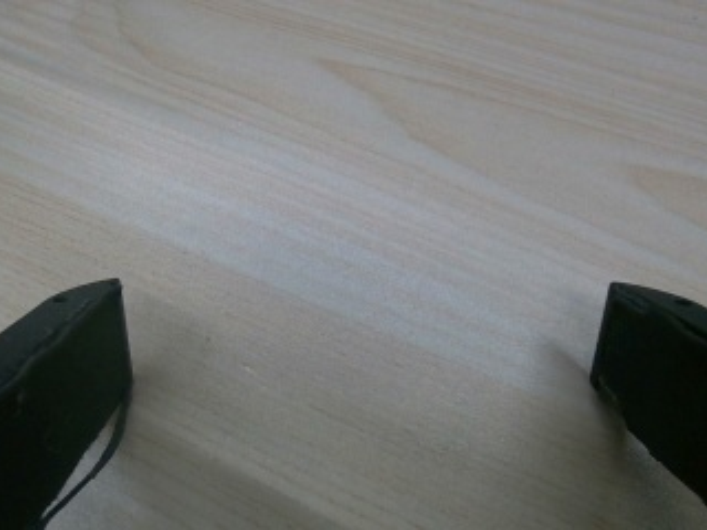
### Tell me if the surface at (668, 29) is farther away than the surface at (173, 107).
yes

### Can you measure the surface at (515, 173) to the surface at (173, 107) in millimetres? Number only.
92

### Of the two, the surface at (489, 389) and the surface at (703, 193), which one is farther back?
surface at (703, 193)

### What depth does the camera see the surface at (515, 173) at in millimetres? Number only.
124

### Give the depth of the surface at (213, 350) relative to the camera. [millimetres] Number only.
98

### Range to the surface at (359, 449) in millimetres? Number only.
92

